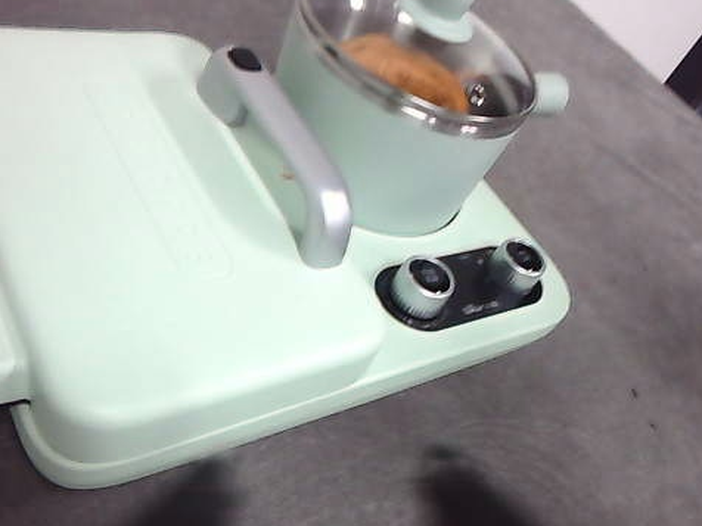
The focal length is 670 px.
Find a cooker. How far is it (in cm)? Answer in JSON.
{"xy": [140, 307], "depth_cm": 28.4}
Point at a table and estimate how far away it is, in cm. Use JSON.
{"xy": [615, 441], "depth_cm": 46.2}
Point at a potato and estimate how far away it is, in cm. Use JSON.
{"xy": [401, 71], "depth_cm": 39.3}
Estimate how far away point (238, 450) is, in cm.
35.7
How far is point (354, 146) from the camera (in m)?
0.38
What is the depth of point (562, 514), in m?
0.41
